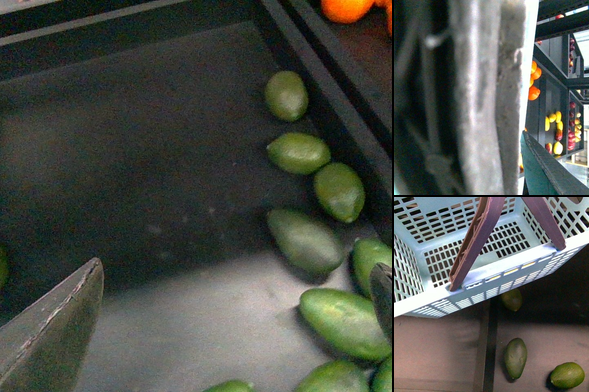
**What is the depth value of the avocado near (304, 240)?
A. 19.3 centimeters
B. 61.1 centimeters
C. 10.9 centimeters
D. 34.4 centimeters**
D

**What distance separates the surface at (199, 86) from the camera?
A. 60.4 centimeters
B. 104.4 centimeters
C. 35.0 centimeters
D. 20.2 centimeters**
A

**The surface at (250, 248) and the surface at (283, 45): which of them is farther from the lens?
A. the surface at (250, 248)
B. the surface at (283, 45)**
B

